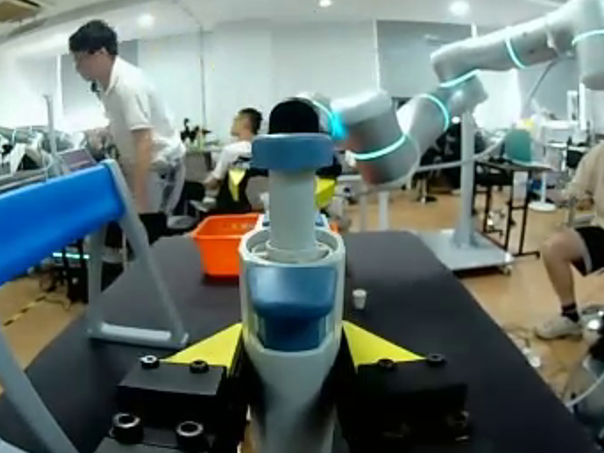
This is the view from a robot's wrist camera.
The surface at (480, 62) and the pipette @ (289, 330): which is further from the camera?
The surface at (480, 62) lies farther out.
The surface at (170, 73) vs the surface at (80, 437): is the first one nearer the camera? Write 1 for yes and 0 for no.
0
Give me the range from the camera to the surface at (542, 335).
Approximately 157 cm.
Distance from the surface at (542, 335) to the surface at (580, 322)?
They're about 22 cm apart.
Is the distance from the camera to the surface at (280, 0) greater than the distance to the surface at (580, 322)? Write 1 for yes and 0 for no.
1
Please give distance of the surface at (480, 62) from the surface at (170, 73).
I'd say 539 cm.
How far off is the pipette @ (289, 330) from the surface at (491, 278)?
My estimate is 260 cm.
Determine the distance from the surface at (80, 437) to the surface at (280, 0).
Close to 467 cm.
